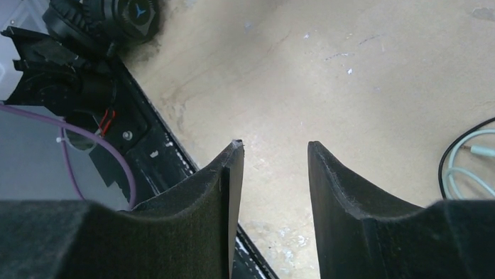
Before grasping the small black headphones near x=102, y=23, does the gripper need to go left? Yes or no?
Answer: Yes
